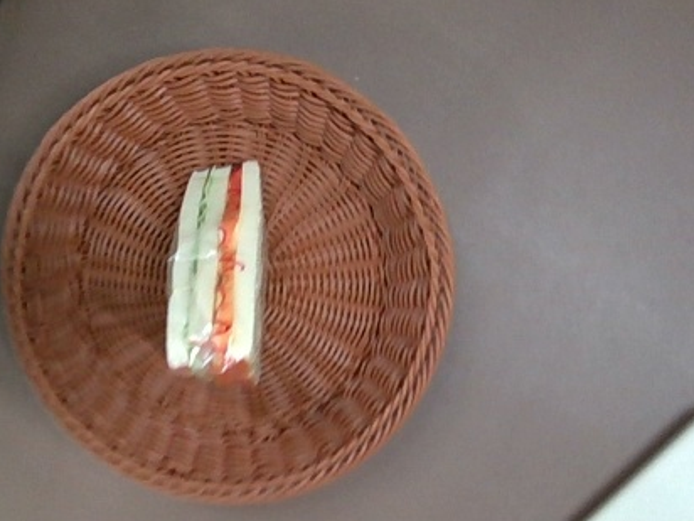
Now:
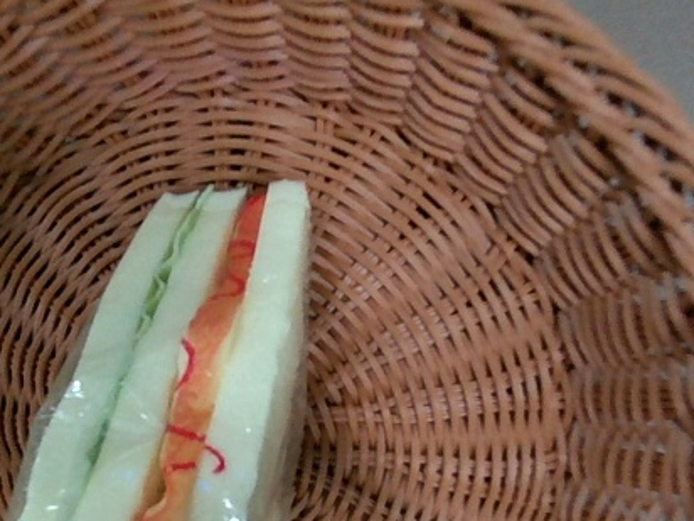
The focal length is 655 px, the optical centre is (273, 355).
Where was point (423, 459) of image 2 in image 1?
[320, 280]
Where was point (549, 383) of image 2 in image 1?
[372, 241]
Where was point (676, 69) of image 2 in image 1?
[410, 99]
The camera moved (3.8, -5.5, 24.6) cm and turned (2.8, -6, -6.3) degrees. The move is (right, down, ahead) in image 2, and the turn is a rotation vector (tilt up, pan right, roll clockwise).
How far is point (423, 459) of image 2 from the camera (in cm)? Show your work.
Match in image 1: (320, 280)
Lens distortion: small
Without the rotation = (320, 280) rotated by (-2.8, 6, 6.3) degrees = (396, 321)
Disparity in y = 321 - 459 = -138 px
Pixels from centre = 321 - 355 = -34 px
Depth = (focal length · move down - pixels from centre · move ahead) / disparity = (655 · (-5.5) - (-34) · 24.6) / (-138) = (-3602.5 - (-836.4)) / (-138) = -2766.1 / (-138) = 20.0 cm
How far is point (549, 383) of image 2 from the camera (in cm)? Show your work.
Match in image 1: (372, 241)
Lens distortion: small
Without the rotation = (372, 241) rotated by (-2.8, 6, 6.3) degrees = (453, 287)
Disparity in x = 453 - 549 = -96 px
Pixels from centre = 453 - 273 = 180 px
Depth = (focal length · move right - pixels from centre · move ahead) / disparity = (655 · 3.8 - 180 · 24.6) / (-96) = (2489 - 4428) / (-96) = -1939 / (-96) = 20.2 cm
